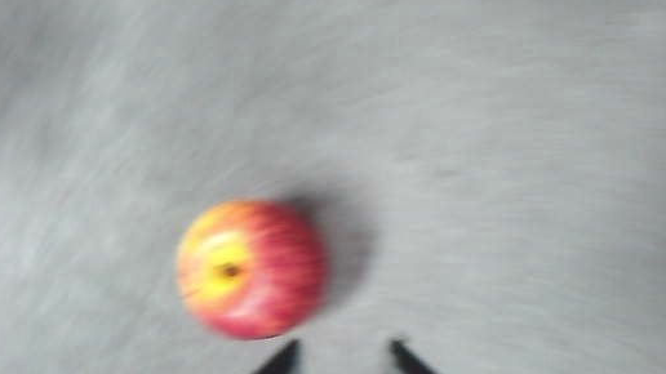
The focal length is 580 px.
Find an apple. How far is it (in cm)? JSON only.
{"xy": [249, 255], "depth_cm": 28.2}
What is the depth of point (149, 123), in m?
0.387
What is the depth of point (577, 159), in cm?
29.8
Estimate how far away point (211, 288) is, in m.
0.289
